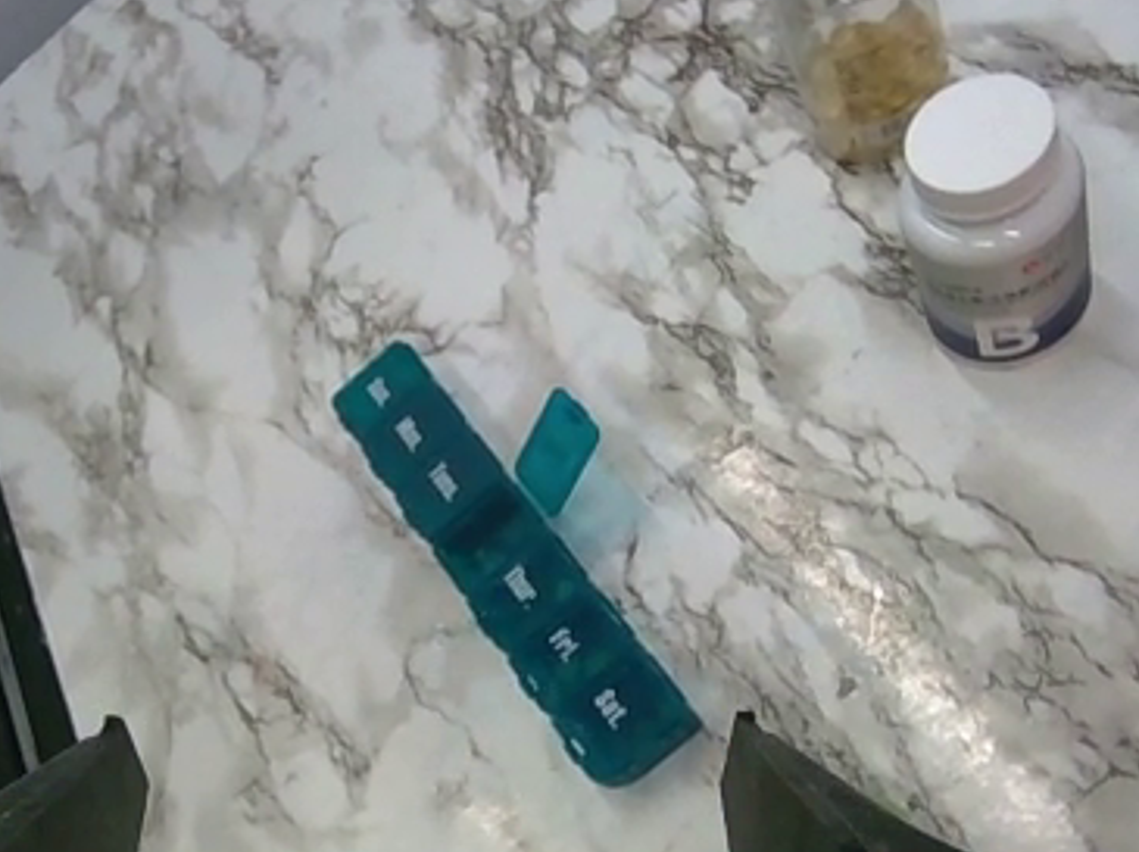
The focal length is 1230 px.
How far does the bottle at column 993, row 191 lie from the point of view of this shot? ~32.3cm
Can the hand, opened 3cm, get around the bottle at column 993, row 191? Nope
